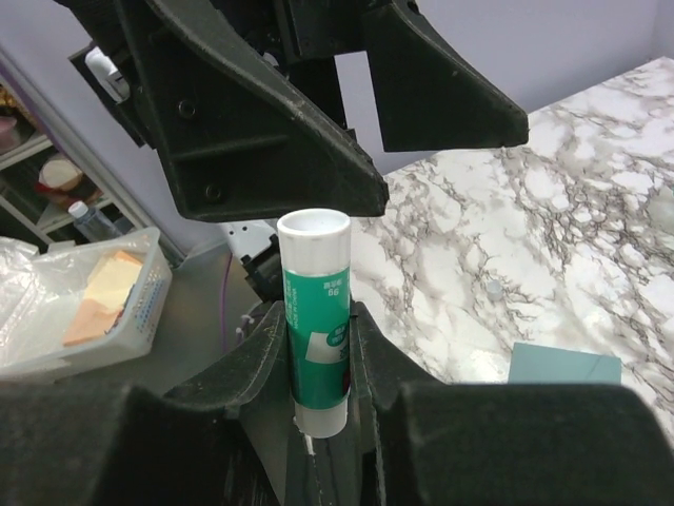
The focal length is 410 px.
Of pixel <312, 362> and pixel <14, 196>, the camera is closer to pixel <312, 362>.
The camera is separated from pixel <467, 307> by 56.5 centimetres.
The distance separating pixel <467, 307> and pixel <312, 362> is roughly 47.9 centimetres.
